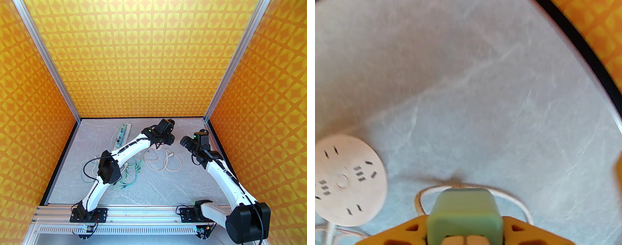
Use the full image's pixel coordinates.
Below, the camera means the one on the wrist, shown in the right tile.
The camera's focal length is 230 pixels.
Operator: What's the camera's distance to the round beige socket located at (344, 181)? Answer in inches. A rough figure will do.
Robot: 8in
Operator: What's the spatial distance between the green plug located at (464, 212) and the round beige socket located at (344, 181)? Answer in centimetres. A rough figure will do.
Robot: 19cm
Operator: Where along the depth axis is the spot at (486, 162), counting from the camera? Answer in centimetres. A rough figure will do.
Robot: 28cm
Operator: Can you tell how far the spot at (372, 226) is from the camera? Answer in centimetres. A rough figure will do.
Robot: 22cm
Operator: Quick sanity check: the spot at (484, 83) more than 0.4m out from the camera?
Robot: nope
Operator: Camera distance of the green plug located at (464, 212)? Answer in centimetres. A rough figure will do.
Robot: 7cm
